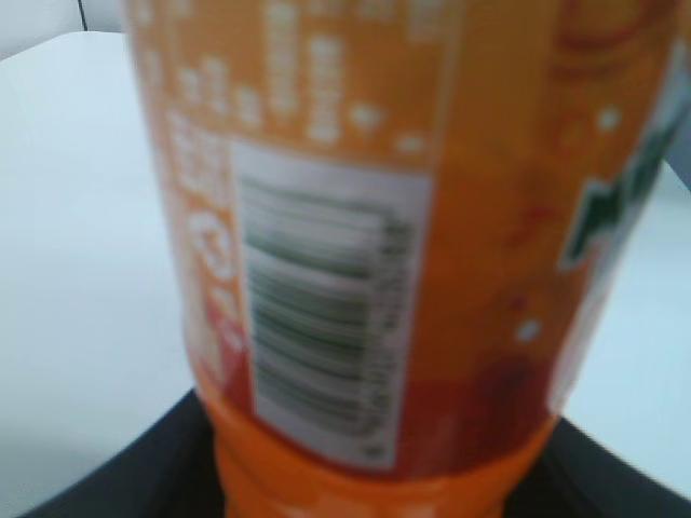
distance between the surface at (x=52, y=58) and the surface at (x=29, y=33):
109mm.
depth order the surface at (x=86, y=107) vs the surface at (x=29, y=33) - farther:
The surface at (x=29, y=33).
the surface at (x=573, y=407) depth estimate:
209mm.
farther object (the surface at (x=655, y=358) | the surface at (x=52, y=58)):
The surface at (x=52, y=58).
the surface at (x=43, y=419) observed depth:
201mm.
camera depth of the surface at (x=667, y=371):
230mm.
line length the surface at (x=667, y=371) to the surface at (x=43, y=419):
254mm.
